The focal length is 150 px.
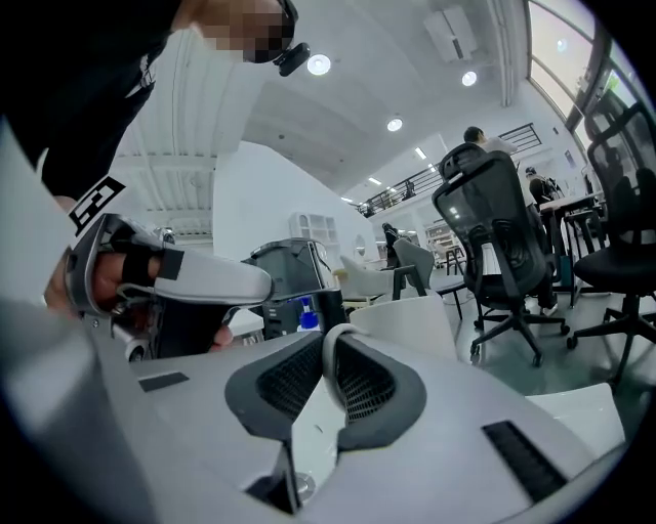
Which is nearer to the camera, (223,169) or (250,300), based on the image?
(250,300)

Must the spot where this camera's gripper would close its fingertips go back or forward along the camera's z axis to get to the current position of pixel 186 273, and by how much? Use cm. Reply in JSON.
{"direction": "back", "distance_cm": 3.7}

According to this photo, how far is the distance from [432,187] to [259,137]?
579.7 centimetres

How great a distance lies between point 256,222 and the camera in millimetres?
2238

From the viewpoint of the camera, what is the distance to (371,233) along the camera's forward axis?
4.515 m

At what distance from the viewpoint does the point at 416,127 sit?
12.583ft

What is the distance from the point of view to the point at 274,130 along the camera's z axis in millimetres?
3988

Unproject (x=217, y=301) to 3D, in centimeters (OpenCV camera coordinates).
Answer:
(-6.8, 2.7, 8.2)

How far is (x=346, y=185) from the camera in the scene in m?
6.797

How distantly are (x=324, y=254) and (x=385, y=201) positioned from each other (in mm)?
5287

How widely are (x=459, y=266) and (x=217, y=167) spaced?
131.25 inches

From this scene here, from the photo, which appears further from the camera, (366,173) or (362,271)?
(366,173)

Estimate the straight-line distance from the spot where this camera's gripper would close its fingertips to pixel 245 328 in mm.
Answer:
798

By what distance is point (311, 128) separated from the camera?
13.897 ft

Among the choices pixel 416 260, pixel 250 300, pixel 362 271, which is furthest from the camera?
pixel 416 260

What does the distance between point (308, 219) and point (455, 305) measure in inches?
102.11

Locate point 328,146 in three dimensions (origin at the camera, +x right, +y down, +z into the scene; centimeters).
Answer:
(-0.3, -427.7, 518.4)

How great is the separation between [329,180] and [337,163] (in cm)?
87.2

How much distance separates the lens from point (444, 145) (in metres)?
3.995

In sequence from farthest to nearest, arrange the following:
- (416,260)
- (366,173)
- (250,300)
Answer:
(366,173)
(416,260)
(250,300)

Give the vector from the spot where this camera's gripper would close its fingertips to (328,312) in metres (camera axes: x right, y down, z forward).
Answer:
(0.007, 0.019, 0.092)

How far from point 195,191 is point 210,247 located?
7.215ft

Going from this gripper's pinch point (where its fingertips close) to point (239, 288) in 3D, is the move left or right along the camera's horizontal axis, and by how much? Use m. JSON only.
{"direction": "left", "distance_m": 0.051}

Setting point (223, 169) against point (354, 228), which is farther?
point (354, 228)

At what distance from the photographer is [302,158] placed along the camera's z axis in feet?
18.151

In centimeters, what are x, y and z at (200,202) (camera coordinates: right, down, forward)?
(-262.0, -115.2, 253.4)

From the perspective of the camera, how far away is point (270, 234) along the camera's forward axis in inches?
94.00
